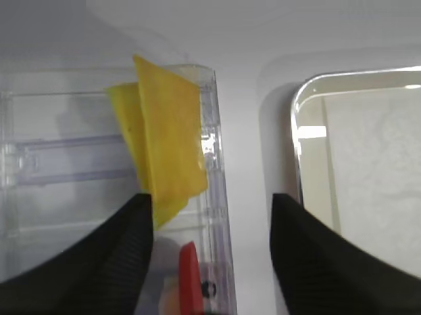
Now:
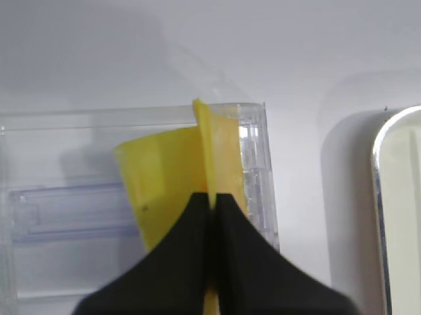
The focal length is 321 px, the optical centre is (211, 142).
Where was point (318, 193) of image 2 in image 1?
[257, 144]
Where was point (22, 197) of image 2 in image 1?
[26, 148]
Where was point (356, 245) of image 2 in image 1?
[284, 181]
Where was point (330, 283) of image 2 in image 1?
[265, 210]
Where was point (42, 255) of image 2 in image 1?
[41, 194]
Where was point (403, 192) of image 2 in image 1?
[317, 142]
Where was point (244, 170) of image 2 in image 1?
[202, 128]
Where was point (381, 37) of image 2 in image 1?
[301, 29]
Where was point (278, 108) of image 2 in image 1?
[227, 80]
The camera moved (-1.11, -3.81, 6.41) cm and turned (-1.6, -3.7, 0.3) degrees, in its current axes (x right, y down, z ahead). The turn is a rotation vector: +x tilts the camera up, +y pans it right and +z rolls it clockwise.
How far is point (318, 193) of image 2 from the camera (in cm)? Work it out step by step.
In image 1: (257, 144)
Lens distortion: small
With the camera's turn undone = (257, 144) rotated by (1.6, 3.7, -0.3) degrees = (278, 135)
Shift in y = 135 - 193 = -58 px
Pixels from centre = 135 - 142 = -7 px
Depth = (focal length * move down - pixels from centre * move ahead) / shift = (321 * (-3.81) - (-7) * 6.41) / (-58) = (-1223.01 - (-44.87)) / (-58) = -1178.14 / (-58) = 20.3 cm
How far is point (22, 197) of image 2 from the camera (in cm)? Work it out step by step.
In image 1: (26, 148)
Lens distortion: small
With the camera's turn undone = (26, 148) rotated by (1.6, 3.7, -0.3) degrees = (53, 140)
Shift in y = 140 - 197 = -57 px
Pixels from centre = 140 - 142 = -2 px
Depth = (focal length * move down - pixels from centre * move ahead) / shift = (321 * (-3.81) - (-2) * 6.41) / (-57) = (-1223.01 - (-12.82)) / (-57) = -1210.19 / (-57) = 21.2 cm
